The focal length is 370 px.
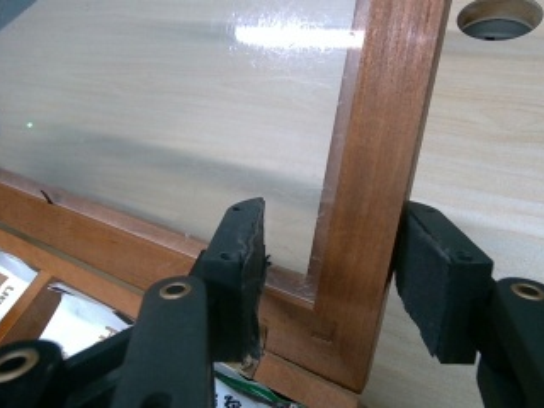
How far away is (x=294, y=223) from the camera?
0.629 feet

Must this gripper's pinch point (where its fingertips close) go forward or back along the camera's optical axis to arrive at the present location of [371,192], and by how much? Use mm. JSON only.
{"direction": "back", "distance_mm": 26}

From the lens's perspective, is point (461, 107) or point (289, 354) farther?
point (461, 107)

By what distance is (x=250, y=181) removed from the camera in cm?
21.7

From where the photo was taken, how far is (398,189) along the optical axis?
0.083 metres

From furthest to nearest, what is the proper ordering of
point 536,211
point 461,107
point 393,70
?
1. point 461,107
2. point 536,211
3. point 393,70

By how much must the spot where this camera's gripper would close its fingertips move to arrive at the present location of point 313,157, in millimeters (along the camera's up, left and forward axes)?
(33, -7, 101)

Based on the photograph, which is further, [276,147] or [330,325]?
[276,147]

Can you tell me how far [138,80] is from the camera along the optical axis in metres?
0.316

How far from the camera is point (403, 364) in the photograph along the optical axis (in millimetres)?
141

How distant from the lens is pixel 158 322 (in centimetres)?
6.1

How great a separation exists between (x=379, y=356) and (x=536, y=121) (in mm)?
143

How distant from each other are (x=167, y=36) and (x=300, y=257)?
0.265 m

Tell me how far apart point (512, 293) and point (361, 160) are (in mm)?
41

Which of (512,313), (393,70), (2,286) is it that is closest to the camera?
(512,313)

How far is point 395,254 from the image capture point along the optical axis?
3.38 inches

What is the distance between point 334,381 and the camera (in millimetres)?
85

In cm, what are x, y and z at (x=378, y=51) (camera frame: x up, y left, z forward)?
(3.4, -2.4, 8.1)

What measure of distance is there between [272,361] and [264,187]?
0.121 metres

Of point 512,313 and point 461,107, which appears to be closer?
point 512,313

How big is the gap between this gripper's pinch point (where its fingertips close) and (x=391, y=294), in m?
0.065

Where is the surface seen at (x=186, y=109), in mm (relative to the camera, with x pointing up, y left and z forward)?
(69, 62, 274)

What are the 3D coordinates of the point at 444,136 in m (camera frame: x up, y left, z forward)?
(0.036, -0.093, 0.192)

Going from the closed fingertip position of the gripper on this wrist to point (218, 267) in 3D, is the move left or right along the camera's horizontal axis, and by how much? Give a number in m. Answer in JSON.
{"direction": "left", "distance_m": 0.027}

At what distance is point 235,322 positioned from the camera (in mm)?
75

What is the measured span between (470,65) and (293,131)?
0.374ft
